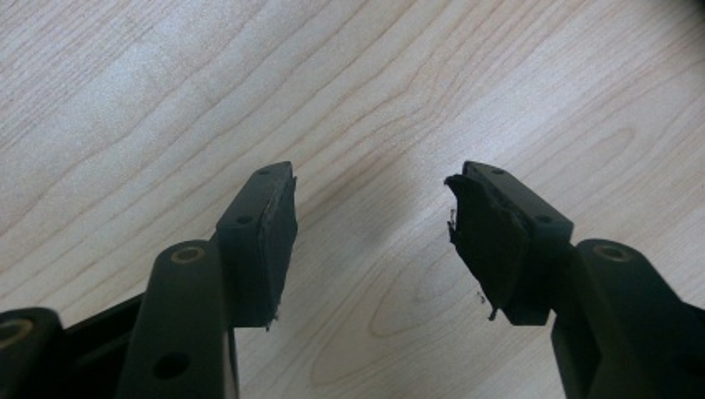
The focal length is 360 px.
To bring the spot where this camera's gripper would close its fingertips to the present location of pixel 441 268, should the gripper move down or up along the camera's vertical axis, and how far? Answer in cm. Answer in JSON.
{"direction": "down", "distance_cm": 3.1}

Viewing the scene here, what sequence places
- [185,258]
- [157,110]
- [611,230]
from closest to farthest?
1. [185,258]
2. [157,110]
3. [611,230]

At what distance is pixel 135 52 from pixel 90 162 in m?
0.040

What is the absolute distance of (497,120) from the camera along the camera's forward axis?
0.432 ft

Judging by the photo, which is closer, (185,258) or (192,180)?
(185,258)

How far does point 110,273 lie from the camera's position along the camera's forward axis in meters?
0.126

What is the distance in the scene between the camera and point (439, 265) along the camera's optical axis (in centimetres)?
13.7

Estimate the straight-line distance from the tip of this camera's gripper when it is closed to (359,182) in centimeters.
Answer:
2.3

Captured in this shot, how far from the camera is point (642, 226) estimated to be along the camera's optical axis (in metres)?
0.142

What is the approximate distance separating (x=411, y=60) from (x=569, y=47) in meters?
0.059

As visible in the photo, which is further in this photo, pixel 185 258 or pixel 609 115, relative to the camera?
pixel 609 115

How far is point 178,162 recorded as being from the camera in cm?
12.4

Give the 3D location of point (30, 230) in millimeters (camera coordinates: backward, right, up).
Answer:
(-122, -110, -10)

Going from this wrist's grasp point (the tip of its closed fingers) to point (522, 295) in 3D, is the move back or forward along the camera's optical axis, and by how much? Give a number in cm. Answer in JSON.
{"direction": "back", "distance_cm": 2.8}

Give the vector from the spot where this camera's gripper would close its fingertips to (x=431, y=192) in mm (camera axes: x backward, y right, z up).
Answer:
(-25, 24, -2)

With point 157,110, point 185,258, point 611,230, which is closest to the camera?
point 185,258

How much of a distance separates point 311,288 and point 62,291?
0.087 meters

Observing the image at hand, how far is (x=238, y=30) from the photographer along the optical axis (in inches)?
4.73

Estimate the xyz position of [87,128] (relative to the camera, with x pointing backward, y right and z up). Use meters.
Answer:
(-0.120, -0.089, 0.024)

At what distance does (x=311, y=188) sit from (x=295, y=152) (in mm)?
14

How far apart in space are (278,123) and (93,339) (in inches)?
3.23

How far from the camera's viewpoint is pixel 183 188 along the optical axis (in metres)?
0.125

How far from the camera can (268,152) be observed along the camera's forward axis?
0.126m

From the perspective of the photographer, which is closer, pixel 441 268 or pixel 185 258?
pixel 185 258

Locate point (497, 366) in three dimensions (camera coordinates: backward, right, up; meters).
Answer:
(-0.145, 0.059, -0.067)

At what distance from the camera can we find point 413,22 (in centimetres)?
12.5

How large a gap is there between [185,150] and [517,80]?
120mm
